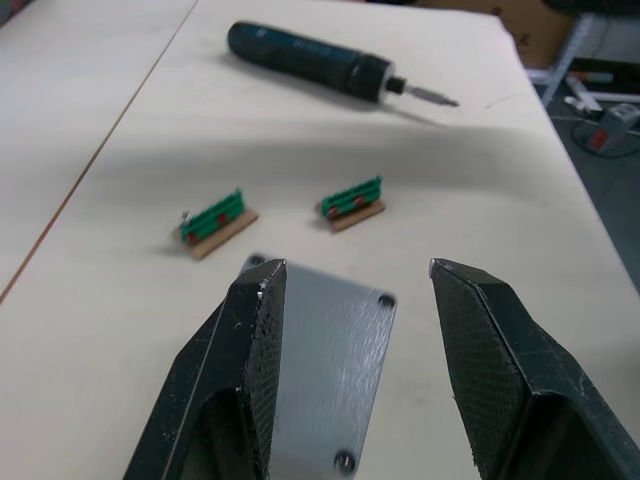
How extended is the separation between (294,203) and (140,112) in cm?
17.4

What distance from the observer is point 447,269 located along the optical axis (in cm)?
8.6

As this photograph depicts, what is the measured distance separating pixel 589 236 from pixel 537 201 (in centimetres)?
4.4

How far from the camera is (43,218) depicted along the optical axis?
26.4 cm

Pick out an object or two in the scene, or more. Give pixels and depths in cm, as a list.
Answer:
- lid (321, 345): 15.8 cm

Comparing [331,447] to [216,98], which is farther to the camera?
[216,98]

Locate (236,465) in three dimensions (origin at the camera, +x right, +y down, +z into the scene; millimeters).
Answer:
(-14, 36, 63)

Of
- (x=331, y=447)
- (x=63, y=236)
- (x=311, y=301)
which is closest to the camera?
(x=331, y=447)

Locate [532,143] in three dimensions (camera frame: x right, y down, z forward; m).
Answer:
(0.194, -0.087, 0.360)

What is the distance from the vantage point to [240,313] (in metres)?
0.07

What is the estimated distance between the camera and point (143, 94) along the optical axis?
36.5cm

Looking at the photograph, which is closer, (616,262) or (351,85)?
(616,262)

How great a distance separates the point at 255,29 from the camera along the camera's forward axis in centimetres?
38.4

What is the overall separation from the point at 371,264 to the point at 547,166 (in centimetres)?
19.9

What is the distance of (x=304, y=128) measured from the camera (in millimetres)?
345

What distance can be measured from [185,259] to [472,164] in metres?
0.24

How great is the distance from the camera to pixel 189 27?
0.46 meters

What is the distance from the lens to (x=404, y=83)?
0.37 metres
